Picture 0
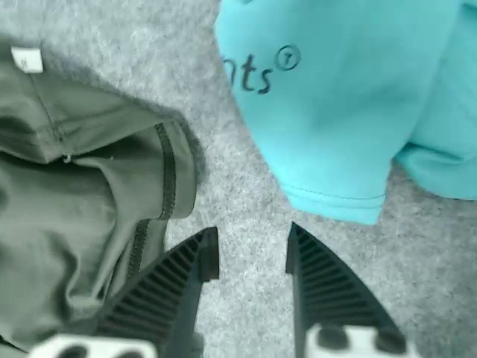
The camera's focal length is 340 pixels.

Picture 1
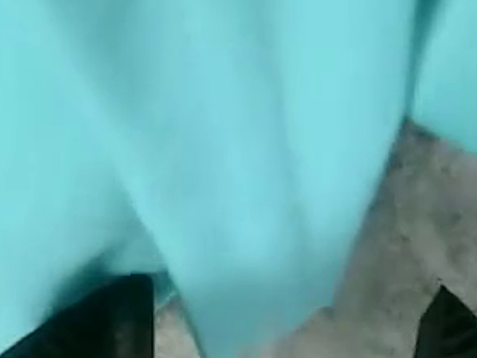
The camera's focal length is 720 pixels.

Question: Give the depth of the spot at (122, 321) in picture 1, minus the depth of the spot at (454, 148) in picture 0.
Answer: -3.8 cm

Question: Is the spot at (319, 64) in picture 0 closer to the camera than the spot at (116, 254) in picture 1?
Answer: nope

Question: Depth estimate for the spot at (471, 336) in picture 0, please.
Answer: 20.7 cm

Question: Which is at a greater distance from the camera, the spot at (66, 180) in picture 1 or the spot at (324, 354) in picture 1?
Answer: the spot at (324, 354) in picture 1

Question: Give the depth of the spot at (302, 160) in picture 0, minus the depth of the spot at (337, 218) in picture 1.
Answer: 5.6 cm

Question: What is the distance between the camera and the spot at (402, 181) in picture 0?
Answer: 19.3 cm

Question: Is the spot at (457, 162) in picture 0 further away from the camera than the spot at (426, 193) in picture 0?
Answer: nope

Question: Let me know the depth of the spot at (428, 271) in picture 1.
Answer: 13.2 cm

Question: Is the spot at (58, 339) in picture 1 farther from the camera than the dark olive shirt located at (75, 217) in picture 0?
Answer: nope

